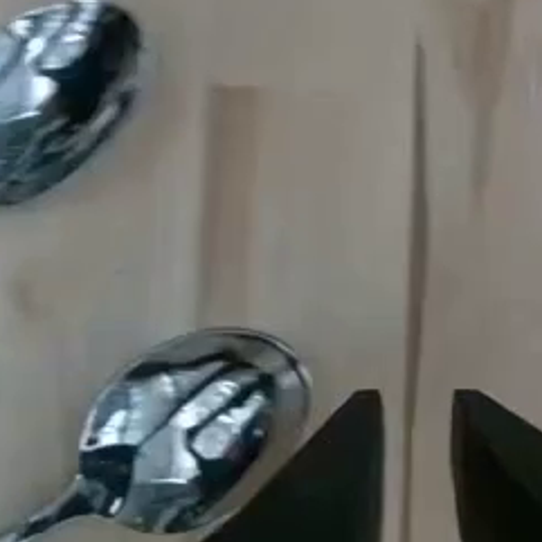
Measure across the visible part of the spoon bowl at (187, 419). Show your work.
Real span: about 2.8 cm
Opposite edges: (86, 419), (194, 527)
Span in pixels = sqrt((194 - 86)^2 + (527 - 419)^2) = 153 px
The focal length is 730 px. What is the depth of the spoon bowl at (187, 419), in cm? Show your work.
Depth = focal length * real span / span in pixels = 730 * 2.8 / 153 = 13.4 cm
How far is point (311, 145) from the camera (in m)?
0.152
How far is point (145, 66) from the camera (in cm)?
15.3
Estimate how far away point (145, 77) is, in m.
0.153
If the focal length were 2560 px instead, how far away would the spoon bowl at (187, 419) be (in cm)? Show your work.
Depth = focal length * real span / span in pixels = 2560 * 2.8 / 153 = 46.8 cm
